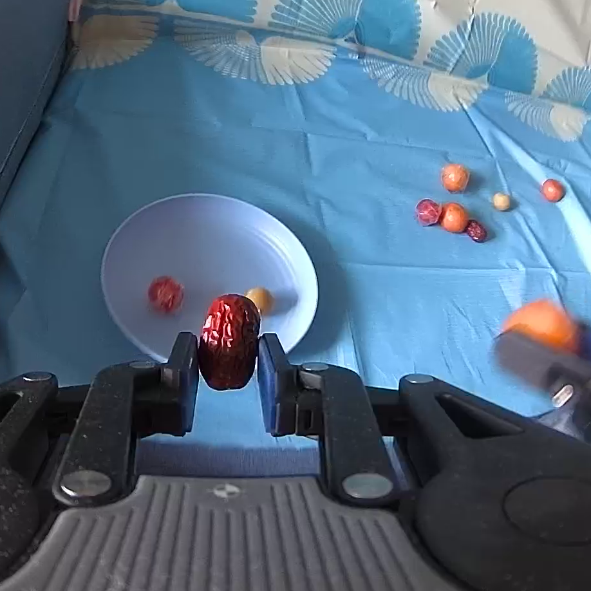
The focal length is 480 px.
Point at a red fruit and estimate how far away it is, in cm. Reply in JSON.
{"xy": [228, 343], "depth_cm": 13.7}
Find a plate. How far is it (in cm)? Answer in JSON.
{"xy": [217, 244], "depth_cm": 46.8}
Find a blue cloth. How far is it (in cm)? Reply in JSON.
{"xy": [249, 136], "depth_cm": 60.0}
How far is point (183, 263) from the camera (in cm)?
44.7
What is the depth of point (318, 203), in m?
0.542
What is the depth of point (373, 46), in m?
0.752
